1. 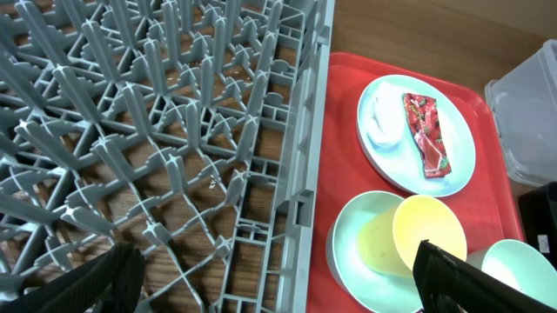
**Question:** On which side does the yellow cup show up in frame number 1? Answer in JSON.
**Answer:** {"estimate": "right"}

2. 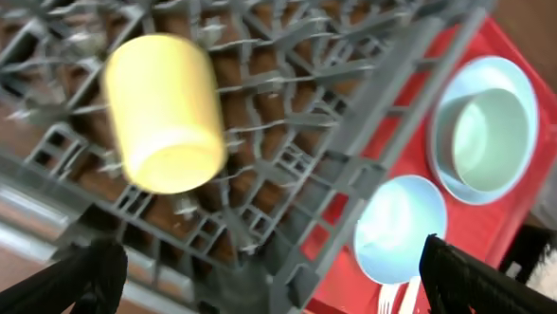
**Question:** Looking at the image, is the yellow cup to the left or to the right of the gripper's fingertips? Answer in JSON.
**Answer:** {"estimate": "left"}

